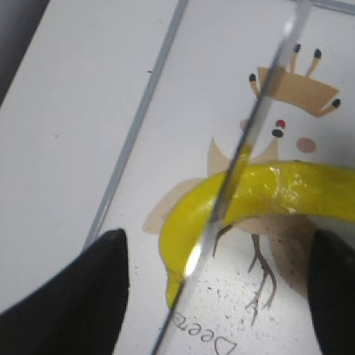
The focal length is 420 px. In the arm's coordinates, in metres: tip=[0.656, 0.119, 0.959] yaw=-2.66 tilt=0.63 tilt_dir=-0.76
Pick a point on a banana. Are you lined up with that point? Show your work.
Banana: pixel (328, 193)
Spot straight below the gripper: (271, 256)
Error right in the picture ~ 0.037 m
Error up in the picture ~ 0.038 m
Picture right, in the arm's axes = (cos(yaw), sin(yaw)) = (cos(-2.66), sin(-2.66)) = (-0.886, -0.463)
Picture up, in the arm's axes = (-sin(yaw), cos(yaw)) = (0.463, -0.886)
Move = error right * picture right + error up * picture up = 0.037 * (-0.886, -0.463) + 0.038 * (0.463, -0.886) = (-0.015, -0.051) m
Target = tip + move = (0.656, 0.119) + (-0.015, -0.051) = (0.641, 0.068) m
Distance to move = sqrt((-0.015)**2 + (-0.051)**2) = 0.053 m
Lined up (within 0.02 m)? 0.053 >= 0.02, so no
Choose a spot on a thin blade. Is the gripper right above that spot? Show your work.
Thin blade: pixel (259, 129)
Spot straight below the gripper: (271, 256)
Error right in the picture ~ -0.007 m
Error up in the picture ~ 0.090 m
Picture right, in the arm's axes = (cos(yaw), sin(yaw)) = (cos(-2.66), sin(-2.66)) = (-0.886, -0.463)
Picture up, in the arm's axes = (-sin(yaw), cos(yaw)) = (0.463, -0.886)
Move = error right * picture right + error up * picture up = -0.007 * (-0.886, -0.463) + 0.090 * (0.463, -0.886) = (0.048, -0.076) m
Target = tip + move = (0.656, 0.119) + (0.048, -0.076) = (0.704, 0.043) m
Distance to move = sqrt(0.048**2 + (-0.076)**2) = 0.090 m
Lined up (within 0.02 m)? 0.090 >= 0.02, so no
